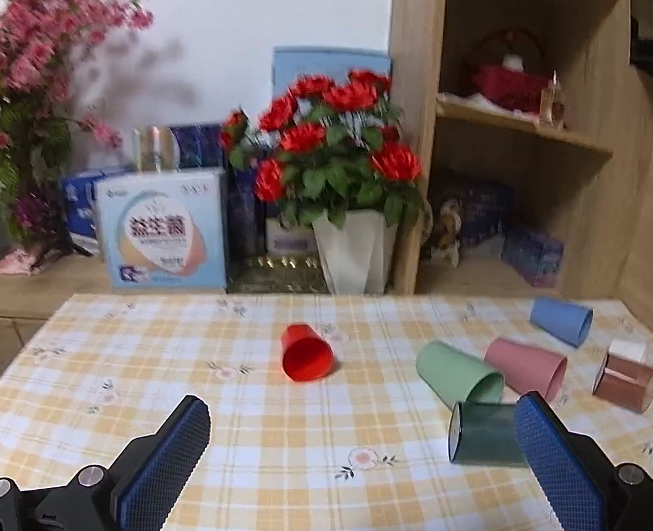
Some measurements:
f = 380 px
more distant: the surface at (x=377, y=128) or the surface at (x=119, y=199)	the surface at (x=119, y=199)
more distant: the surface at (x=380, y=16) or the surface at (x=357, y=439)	the surface at (x=380, y=16)
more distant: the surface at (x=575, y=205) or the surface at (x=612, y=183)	the surface at (x=575, y=205)
